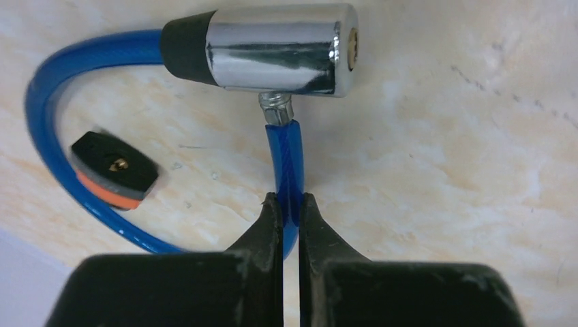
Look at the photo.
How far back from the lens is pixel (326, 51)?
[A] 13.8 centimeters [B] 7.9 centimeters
B
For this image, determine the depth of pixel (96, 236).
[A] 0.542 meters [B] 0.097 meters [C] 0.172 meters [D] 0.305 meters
D
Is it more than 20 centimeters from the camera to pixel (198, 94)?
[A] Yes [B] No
B
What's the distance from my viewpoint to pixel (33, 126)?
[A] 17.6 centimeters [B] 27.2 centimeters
A
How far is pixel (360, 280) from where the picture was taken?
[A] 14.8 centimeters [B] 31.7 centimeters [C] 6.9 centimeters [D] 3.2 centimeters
D
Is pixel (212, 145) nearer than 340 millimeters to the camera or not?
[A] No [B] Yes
B
